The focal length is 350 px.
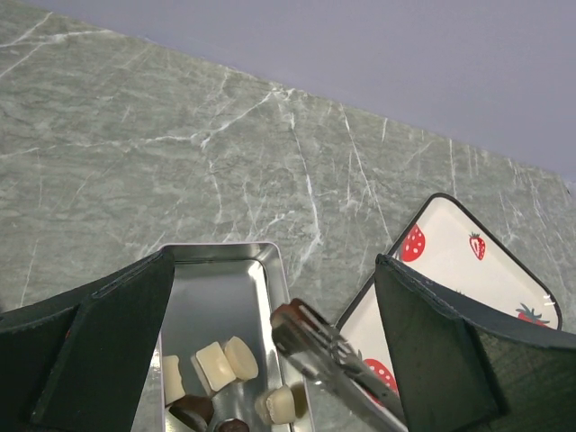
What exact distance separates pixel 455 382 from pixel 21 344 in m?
0.089

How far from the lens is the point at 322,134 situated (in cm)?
52.9

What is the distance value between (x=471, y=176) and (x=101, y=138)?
0.593 metres

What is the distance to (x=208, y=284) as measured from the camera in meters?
0.349

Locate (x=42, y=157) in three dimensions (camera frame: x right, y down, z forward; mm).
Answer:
(-243, -61, 347)

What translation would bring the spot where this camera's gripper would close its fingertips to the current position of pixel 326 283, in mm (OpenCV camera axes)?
(52, 57, 258)

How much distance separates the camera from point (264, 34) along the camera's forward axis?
1.573 feet

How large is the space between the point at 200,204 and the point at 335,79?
307 mm

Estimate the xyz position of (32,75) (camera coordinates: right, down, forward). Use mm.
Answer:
(-282, -159, 386)

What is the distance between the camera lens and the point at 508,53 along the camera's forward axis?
1.684 feet

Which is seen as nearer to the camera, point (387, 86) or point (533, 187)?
point (387, 86)

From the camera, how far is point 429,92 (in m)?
0.575

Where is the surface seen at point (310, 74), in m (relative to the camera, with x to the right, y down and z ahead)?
(0.037, -0.221, 0.538)

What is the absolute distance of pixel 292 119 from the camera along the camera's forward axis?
1.702 ft

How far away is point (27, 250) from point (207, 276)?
0.517 feet

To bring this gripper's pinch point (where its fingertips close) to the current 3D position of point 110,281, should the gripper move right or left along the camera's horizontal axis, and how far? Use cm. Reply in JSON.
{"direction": "left", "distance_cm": 4.8}

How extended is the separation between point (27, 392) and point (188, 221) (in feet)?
1.035

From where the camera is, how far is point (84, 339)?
0.279ft

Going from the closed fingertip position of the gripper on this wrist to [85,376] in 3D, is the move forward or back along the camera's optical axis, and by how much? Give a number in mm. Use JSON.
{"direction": "back", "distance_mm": 63}

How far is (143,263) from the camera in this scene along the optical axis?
126 mm

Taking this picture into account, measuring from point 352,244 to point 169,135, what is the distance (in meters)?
0.261

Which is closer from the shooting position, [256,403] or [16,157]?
[256,403]

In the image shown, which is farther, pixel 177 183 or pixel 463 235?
pixel 463 235

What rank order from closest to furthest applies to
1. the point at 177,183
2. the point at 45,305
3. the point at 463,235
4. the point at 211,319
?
the point at 45,305
the point at 211,319
the point at 177,183
the point at 463,235

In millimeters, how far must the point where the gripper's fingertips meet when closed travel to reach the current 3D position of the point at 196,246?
190

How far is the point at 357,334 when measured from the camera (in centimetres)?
38.8

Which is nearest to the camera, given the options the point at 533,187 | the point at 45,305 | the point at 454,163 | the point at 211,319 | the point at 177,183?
the point at 45,305
